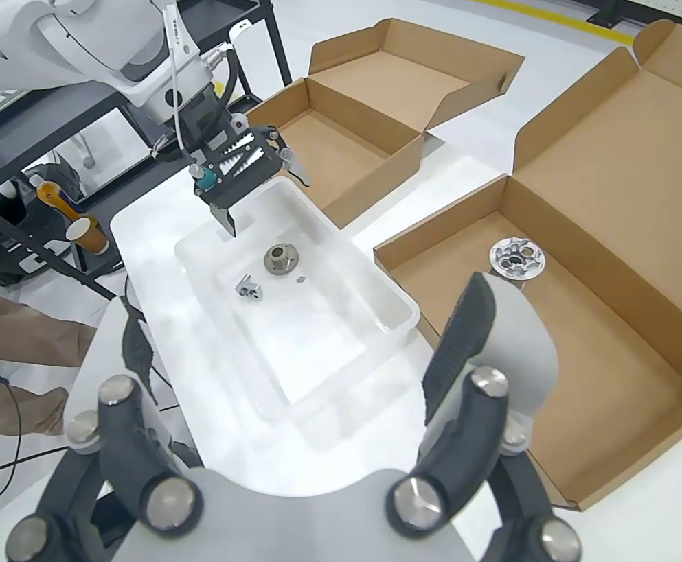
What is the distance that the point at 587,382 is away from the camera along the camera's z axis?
380mm

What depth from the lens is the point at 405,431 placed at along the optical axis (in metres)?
0.384

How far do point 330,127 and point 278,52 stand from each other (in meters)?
0.312

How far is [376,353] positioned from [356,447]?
107 mm

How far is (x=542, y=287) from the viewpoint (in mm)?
433

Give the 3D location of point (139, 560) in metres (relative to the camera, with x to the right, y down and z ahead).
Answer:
(-0.032, 0.045, 0.051)

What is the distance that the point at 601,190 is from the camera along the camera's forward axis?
1.286ft

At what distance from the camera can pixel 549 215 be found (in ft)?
1.372

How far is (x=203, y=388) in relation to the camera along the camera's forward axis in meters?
0.437

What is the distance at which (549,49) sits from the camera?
148.4 centimetres

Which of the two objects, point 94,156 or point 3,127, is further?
point 94,156

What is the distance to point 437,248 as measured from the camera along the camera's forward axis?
0.478 meters

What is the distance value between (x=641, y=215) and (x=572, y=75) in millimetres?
1451

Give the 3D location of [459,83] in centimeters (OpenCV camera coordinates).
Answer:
(22.3, -36.6, 60.6)

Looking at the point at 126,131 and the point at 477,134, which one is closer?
the point at 477,134

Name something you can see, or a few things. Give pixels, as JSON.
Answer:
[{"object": "clear tray", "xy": [404, 305]}]

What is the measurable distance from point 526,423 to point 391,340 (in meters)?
0.278

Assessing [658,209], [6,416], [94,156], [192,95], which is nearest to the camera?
[192,95]
